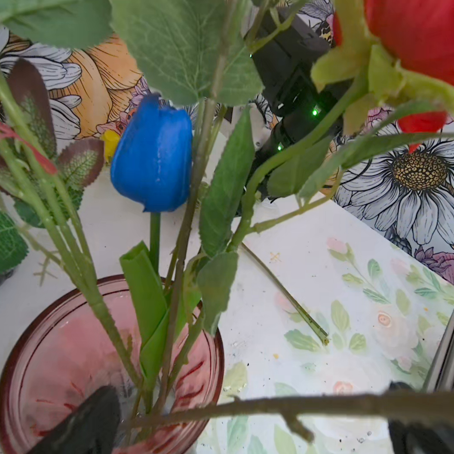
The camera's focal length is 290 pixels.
The big leaf at (167, 23): nearer than 20 centimetres to the end effector's fingertips?
Yes
how far from the fuzzy green leaf at (216, 277) are the gripper tips right now
(in cm)
Distance is 4.7 centimetres.
